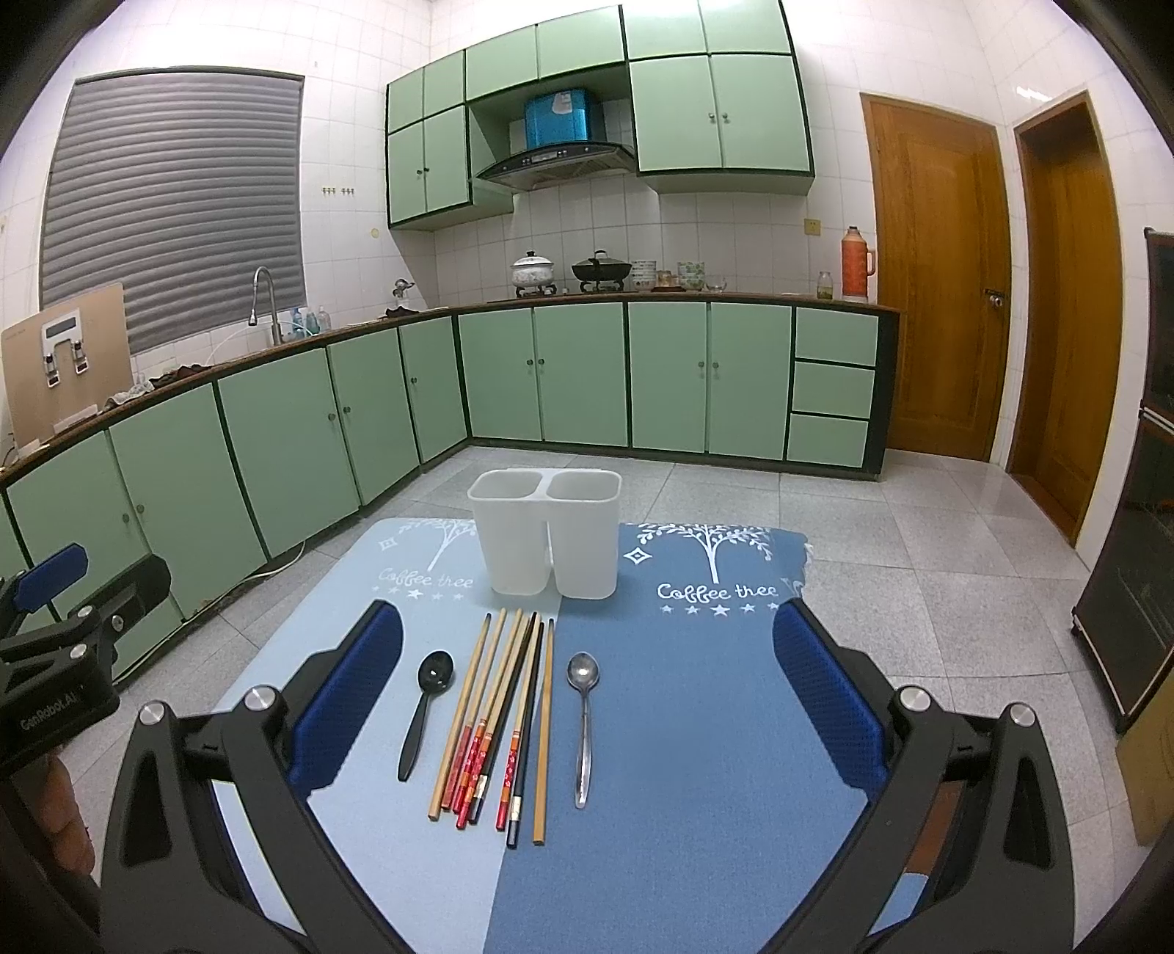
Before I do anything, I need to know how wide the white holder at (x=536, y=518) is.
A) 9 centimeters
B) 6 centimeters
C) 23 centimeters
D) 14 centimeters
D
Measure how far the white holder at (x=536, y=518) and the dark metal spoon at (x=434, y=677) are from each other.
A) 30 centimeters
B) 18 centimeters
B
